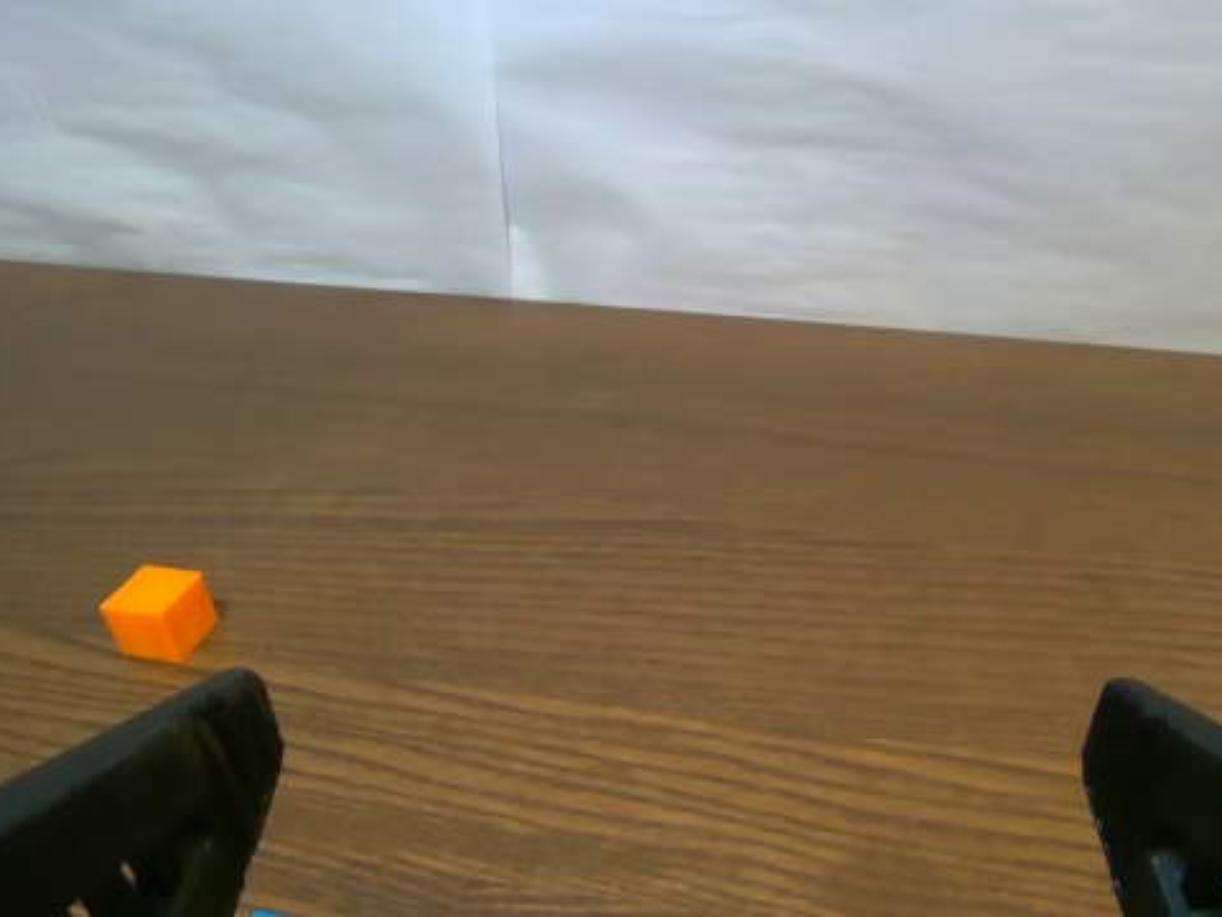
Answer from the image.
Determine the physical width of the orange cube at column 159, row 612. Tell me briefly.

To grasp the orange cube at column 159, row 612, the gripper must open about 4cm.

